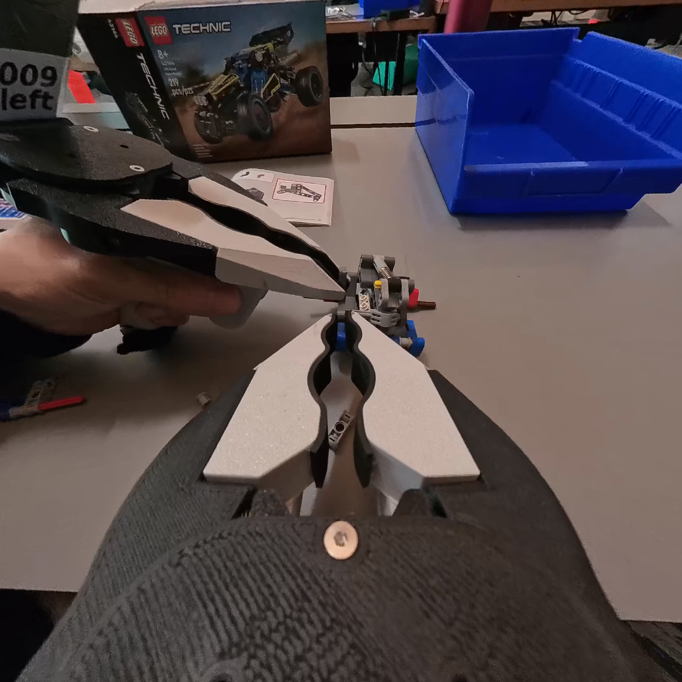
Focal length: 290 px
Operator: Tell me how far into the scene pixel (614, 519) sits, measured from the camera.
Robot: ~139 millimetres
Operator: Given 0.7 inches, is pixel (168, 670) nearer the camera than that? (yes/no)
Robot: no
